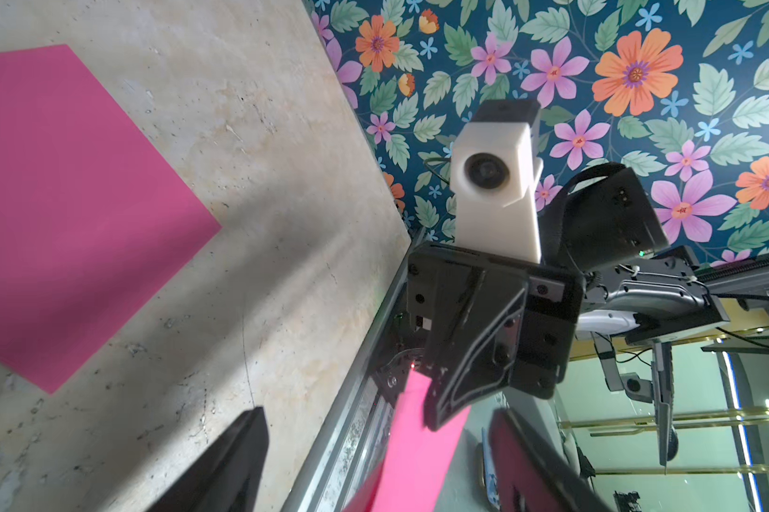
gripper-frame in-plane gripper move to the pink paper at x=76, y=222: 18 centimetres to the left; 1 centimetre up
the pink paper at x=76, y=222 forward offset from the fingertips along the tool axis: 11 centimetres
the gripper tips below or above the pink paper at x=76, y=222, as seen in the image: below
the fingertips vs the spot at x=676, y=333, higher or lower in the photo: lower
